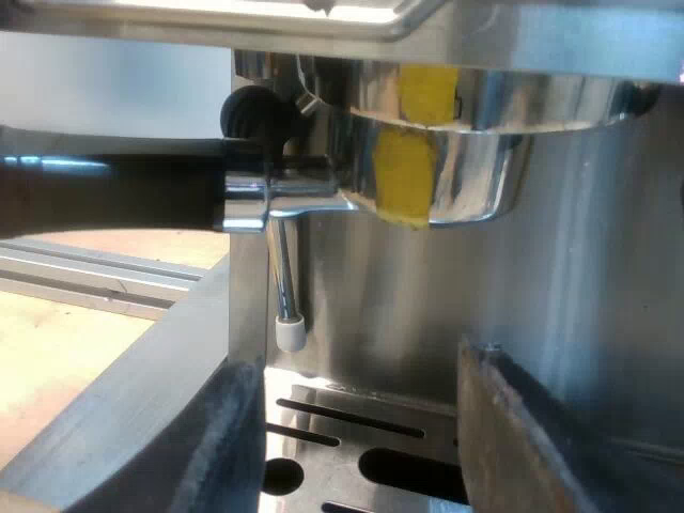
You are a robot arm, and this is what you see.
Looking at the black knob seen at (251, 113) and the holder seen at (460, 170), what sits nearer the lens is the holder.
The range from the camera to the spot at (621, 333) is 10.1 inches.
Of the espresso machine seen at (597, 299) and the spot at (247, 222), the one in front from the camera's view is the spot at (247, 222).
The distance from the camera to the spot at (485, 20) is 4.3 inches.
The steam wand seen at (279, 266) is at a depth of 10.9 inches.
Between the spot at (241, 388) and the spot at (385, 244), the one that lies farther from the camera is the spot at (385, 244).
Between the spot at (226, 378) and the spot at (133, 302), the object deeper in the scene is the spot at (133, 302).
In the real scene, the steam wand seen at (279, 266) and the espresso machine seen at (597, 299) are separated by 5.0 inches, point to point.
